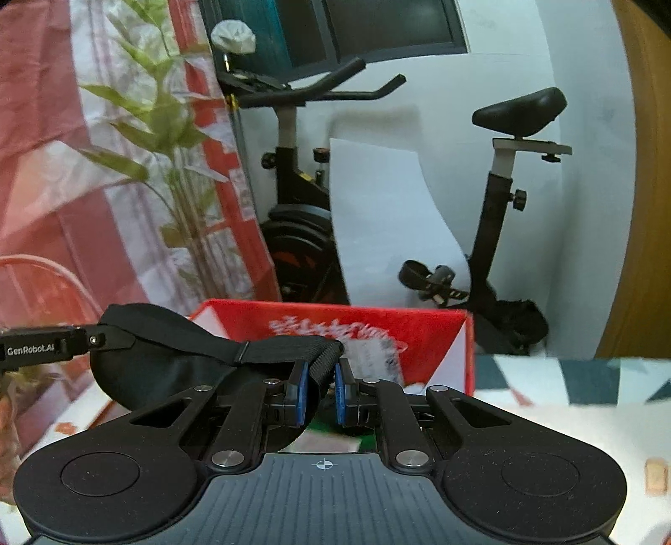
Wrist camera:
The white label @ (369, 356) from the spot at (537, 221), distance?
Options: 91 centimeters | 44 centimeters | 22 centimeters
91 centimeters
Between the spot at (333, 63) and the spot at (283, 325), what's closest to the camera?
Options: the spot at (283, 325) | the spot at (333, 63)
the spot at (283, 325)
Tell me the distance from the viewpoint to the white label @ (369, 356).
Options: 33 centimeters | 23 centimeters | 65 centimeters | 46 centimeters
33 centimeters
